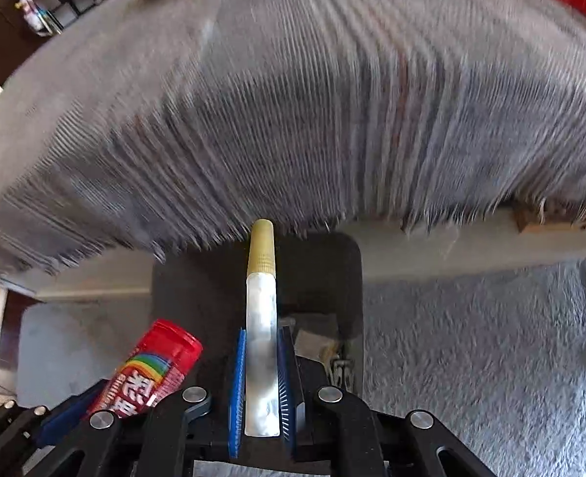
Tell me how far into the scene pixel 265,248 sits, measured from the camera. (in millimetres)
Roughly 143 mm.
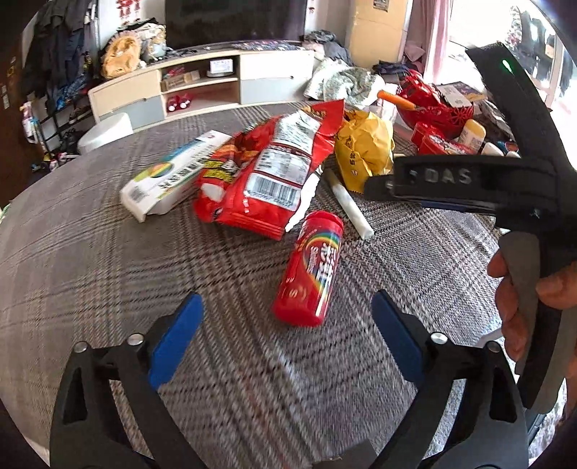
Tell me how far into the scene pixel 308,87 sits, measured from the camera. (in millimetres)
Roughly 1274 mm.
